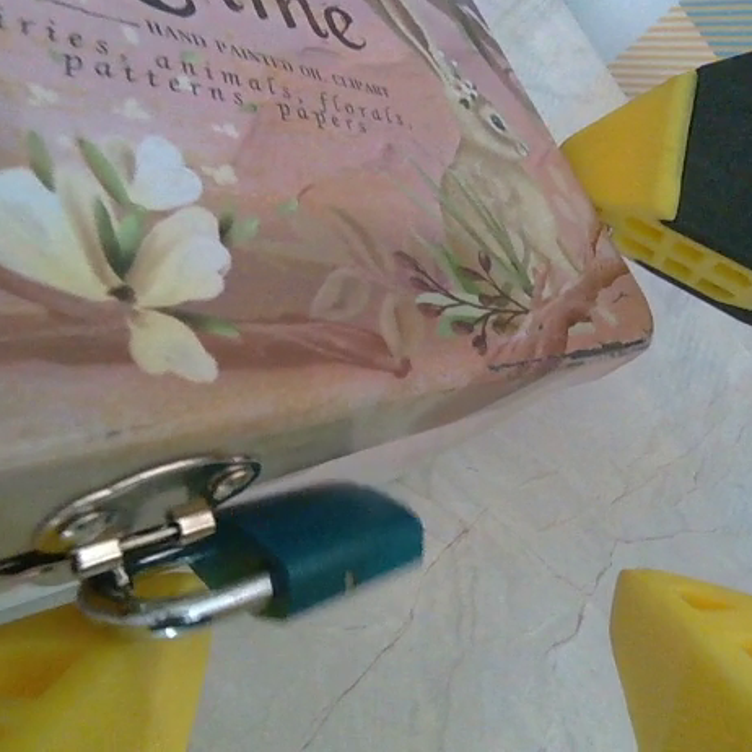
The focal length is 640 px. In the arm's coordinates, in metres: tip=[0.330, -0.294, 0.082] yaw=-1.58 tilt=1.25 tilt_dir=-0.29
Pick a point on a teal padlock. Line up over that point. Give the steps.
Teal padlock: pixel (329, 549)
Where the gripper would land: (215, 688)
Error right in the image ≈ -0.027 m (as if seen from straight overhead; perspective puts the point's pixel right of the landing spot)
Error up in the image ≈ -0.005 m (as if seen from straight overhead; perspective puts the point's pixel above the landing spot)
Image right, in the arm's axes = (cos(yaw), sin(yaw)) = (cos(-1.58), sin(-1.58)) = (-0.009, -1.000)
Image up, in the arm's axes = (-sin(yaw), cos(yaw)) = (1.000, -0.009)
Move = error right × image right + error up × image up = -0.027 × (-0.009, -1.000) + (-0.005) × (1.000, -0.009) = (-0.005, 0.027) m
Target = tip + move = (0.330, -0.294) + (-0.005, 0.027) = (0.325, -0.267) m
Length of the move = √((-0.005)² + 0.027²) = 0.027 m
Lined up before the move (within 0.02 m)? 0.027 ≥ 0.02, so no
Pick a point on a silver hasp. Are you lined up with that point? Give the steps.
Silver hasp: pixel (137, 508)
Where the gripper would land: (215, 688)
Error right in the image ≈ -0.045 m
Error up in the image ≈ -0.003 m
Image right, in the arm's axes = (cos(yaw), sin(yaw)) = (cos(-1.58), sin(-1.58)) = (-0.009, -1.000)
Image up, in the arm's axes = (-sin(yaw), cos(yaw)) = (1.000, -0.009)
Move = error right × image right + error up × image up = -0.045 × (-0.009, -1.000) + (-0.003) × (1.000, -0.009) = (-0.003, 0.045) m
Target = tip + move = (0.330, -0.294) + (-0.003, 0.045) = (0.327, -0.249) m
Length of the move = √((-0.003)² + 0.045²) = 0.045 m
Lined up (within 0.02 m)? 0.045 ≥ 0.02, so no
